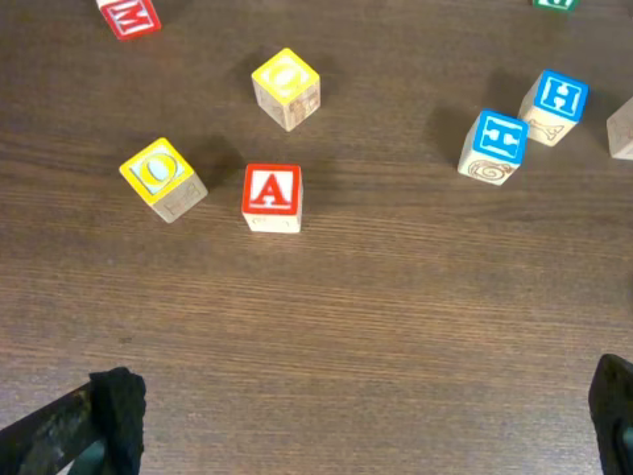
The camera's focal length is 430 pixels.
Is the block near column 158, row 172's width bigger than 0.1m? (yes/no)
no
